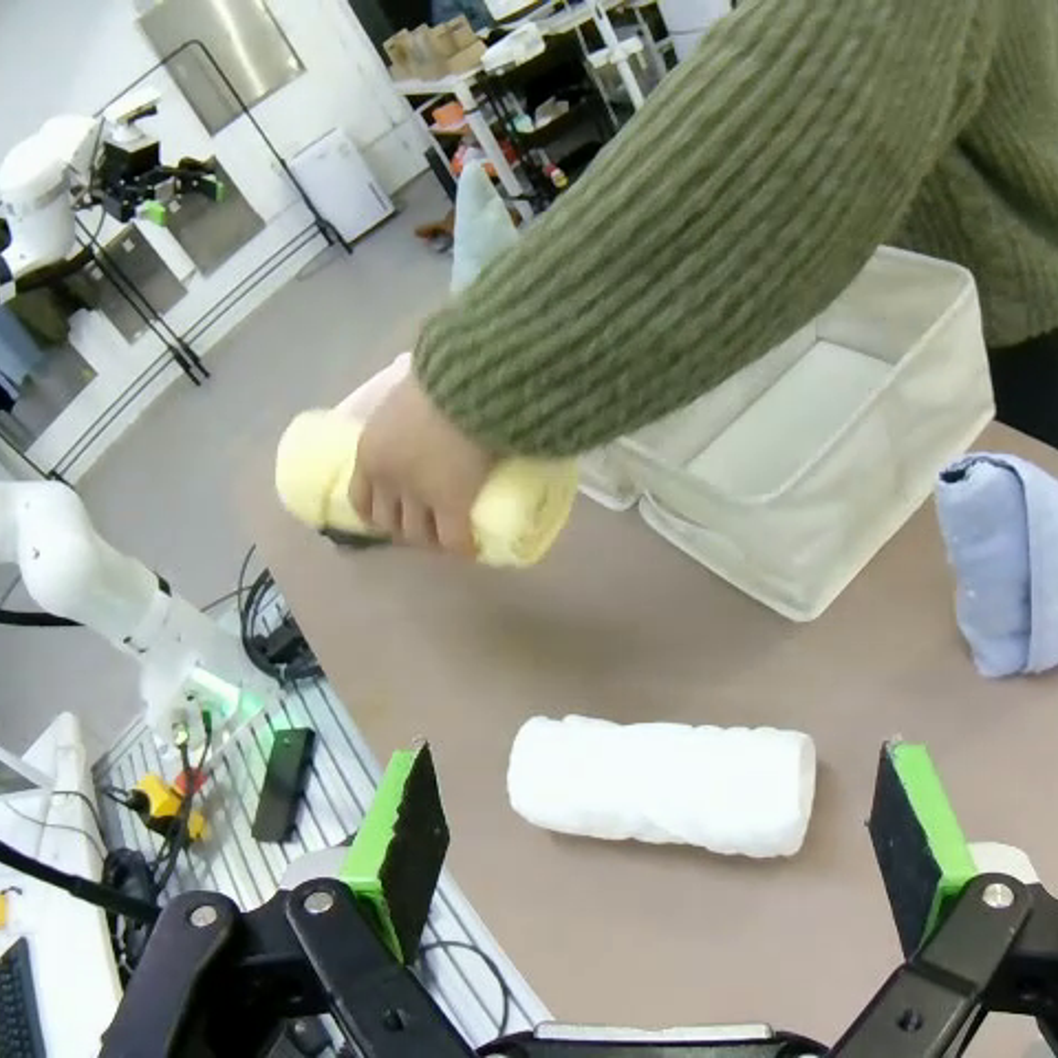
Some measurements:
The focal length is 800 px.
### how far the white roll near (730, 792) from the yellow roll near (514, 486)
0.23 m.

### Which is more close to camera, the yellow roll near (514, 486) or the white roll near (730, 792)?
The yellow roll.

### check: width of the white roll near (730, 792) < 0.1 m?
Yep.

